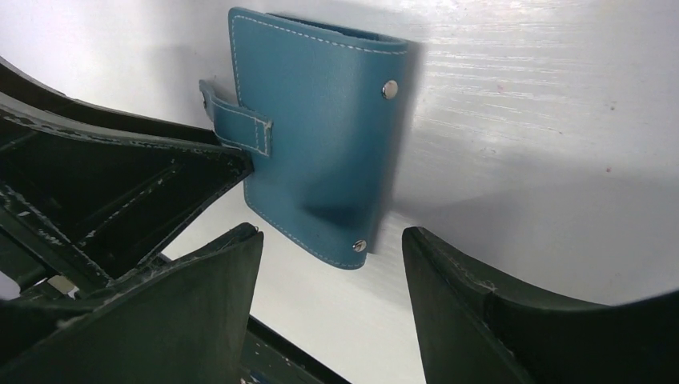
so where's the metal stud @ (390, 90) relative to the camera? x, y, z please, in cm, axes x right, y down, z forward. (1.9, -3.6, 12.5)
